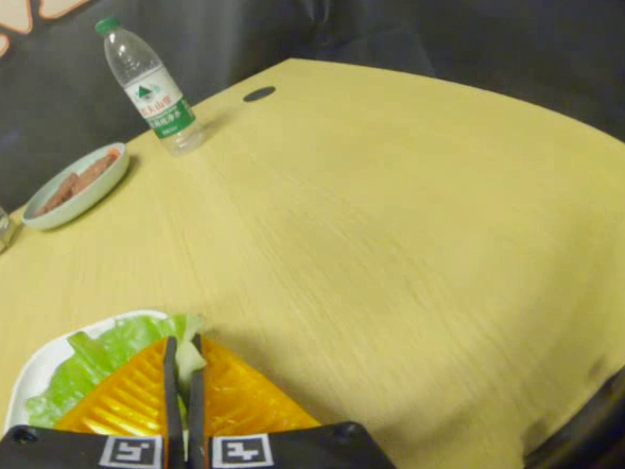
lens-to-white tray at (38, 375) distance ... 6.9 in.
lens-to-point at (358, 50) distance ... 30.6 in.
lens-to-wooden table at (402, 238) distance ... 8.5 in.
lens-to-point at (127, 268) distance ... 10.9 in.
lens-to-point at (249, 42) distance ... 26.2 in.
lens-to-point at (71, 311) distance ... 9.6 in.
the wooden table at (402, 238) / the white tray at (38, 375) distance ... 10.8 in.
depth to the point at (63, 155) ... 25.6 in.
